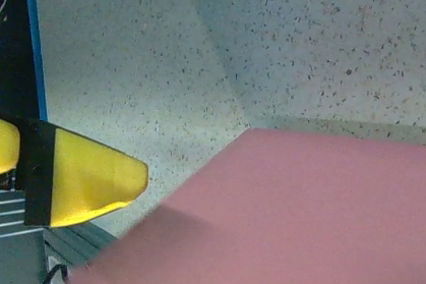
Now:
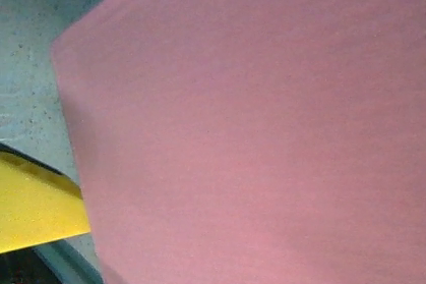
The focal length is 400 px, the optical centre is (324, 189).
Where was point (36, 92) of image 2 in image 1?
[159, 154]
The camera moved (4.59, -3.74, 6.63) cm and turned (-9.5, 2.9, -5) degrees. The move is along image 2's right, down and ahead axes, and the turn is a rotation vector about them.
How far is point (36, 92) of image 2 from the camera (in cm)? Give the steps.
Same point in image 1: (159, 154)
Lens distortion: too large to triangulate
Depth by eye ≈ 29.9 cm
